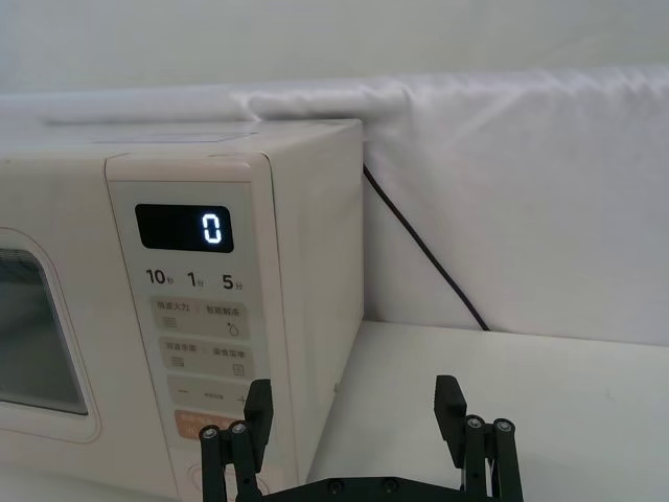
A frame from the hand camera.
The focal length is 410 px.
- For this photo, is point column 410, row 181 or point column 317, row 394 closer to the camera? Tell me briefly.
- Point column 317, row 394 is closest.
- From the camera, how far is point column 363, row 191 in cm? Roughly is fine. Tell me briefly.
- Somewhere near 48 cm.
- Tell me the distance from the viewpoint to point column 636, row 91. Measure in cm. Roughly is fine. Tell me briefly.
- Approximately 38 cm.
